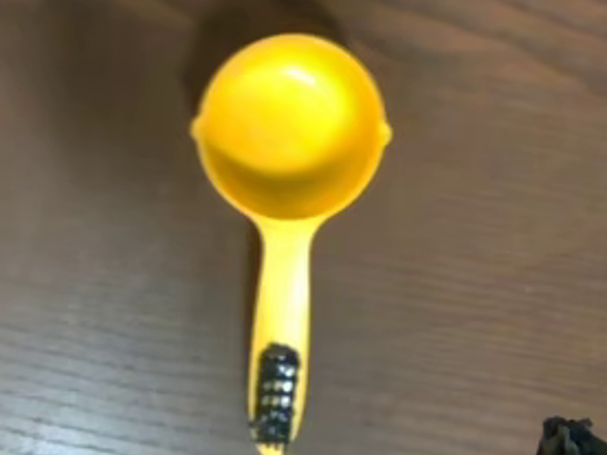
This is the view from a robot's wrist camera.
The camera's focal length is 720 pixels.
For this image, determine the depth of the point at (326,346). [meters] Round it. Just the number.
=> 0.28
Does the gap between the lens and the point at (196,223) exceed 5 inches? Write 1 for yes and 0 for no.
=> 1
